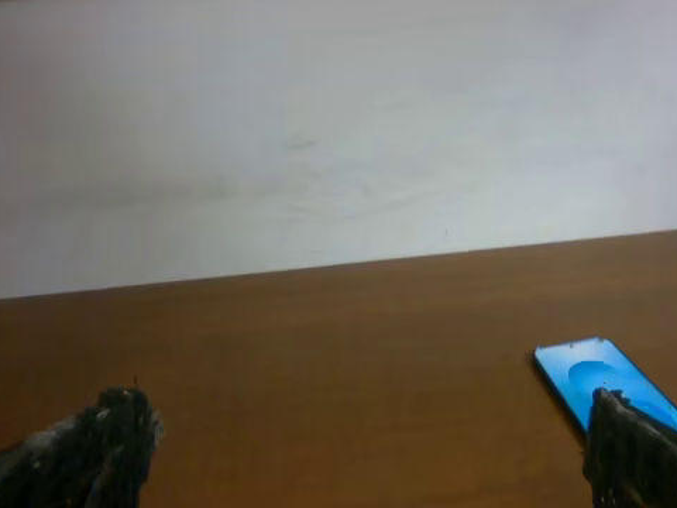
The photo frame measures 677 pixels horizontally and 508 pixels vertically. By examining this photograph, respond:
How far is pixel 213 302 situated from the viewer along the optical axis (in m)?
0.593

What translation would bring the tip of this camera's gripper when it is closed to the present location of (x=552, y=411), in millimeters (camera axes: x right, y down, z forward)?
(161, 90, 251)

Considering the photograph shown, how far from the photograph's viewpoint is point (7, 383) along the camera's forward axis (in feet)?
1.611

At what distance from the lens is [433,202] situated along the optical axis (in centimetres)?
60.9

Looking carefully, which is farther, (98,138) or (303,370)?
(98,138)

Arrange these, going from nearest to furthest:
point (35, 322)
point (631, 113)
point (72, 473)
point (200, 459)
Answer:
point (72, 473), point (200, 459), point (631, 113), point (35, 322)

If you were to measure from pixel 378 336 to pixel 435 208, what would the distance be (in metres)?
0.221

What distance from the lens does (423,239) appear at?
63.2 centimetres

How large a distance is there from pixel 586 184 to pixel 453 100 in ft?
0.716

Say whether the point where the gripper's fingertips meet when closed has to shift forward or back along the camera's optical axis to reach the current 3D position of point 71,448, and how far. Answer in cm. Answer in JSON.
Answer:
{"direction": "back", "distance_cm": 2.0}

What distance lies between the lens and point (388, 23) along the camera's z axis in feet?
1.724

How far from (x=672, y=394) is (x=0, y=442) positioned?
558 millimetres

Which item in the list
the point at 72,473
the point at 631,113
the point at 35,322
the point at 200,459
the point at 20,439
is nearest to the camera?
the point at 72,473

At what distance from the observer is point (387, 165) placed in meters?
0.592

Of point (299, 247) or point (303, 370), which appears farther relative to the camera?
point (299, 247)

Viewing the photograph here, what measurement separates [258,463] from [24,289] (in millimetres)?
515

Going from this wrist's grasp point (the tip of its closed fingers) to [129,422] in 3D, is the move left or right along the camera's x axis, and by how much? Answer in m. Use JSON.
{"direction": "left", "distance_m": 0.047}

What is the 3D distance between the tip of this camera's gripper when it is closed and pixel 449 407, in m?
0.300

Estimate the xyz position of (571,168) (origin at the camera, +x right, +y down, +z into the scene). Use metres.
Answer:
(0.312, -0.114, 0.585)

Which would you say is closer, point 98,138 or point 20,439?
point 20,439

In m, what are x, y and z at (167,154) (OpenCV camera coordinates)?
(-0.213, -0.125, 0.595)

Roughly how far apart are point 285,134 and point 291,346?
0.264m

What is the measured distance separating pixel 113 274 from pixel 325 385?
400 millimetres

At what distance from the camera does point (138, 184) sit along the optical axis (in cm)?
61.1

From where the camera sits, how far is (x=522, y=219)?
616 mm

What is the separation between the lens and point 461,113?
56.2cm

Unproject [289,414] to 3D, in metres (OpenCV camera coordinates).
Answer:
(-0.040, 0.135, 0.389)
